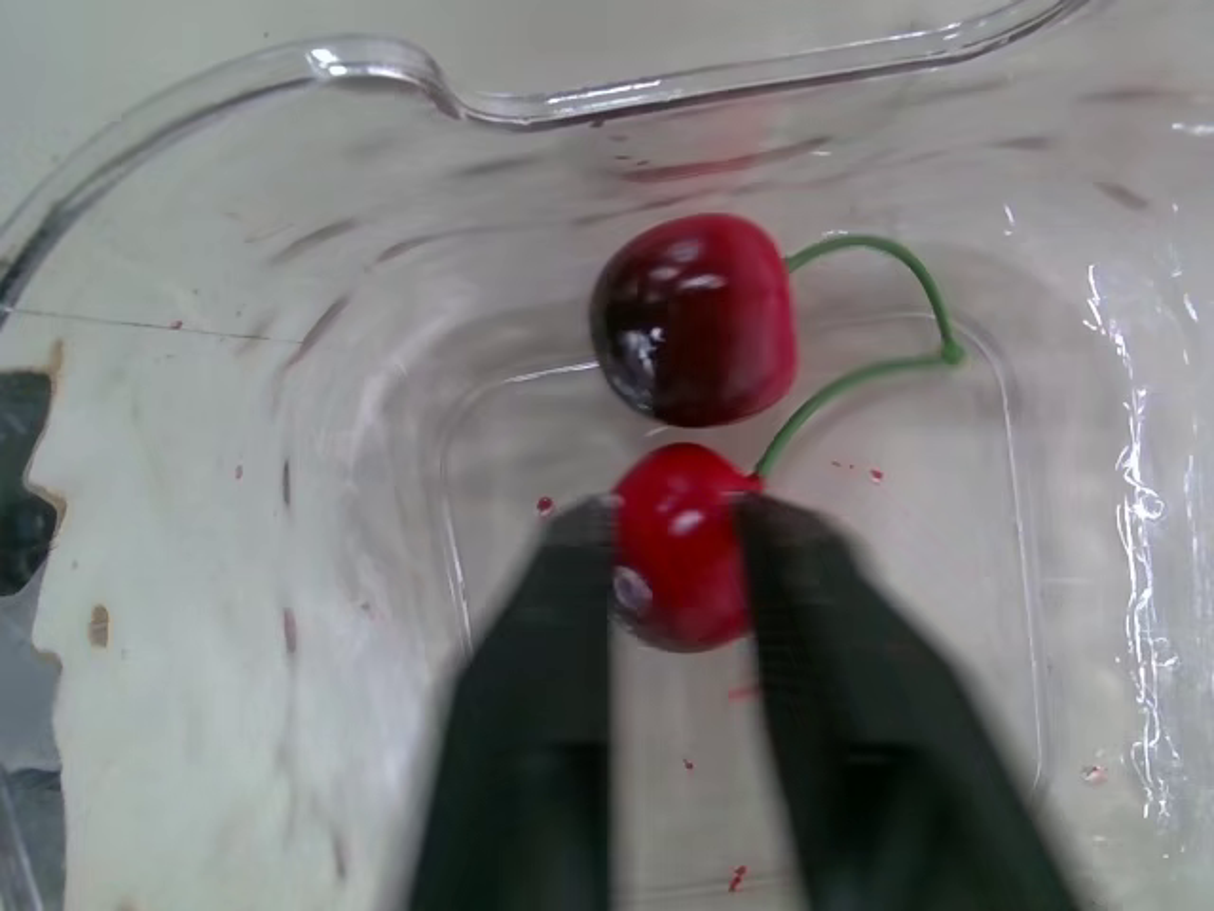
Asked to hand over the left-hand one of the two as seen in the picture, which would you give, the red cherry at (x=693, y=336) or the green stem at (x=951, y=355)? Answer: the red cherry
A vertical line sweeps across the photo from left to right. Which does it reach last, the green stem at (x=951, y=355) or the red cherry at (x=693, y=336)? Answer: the green stem
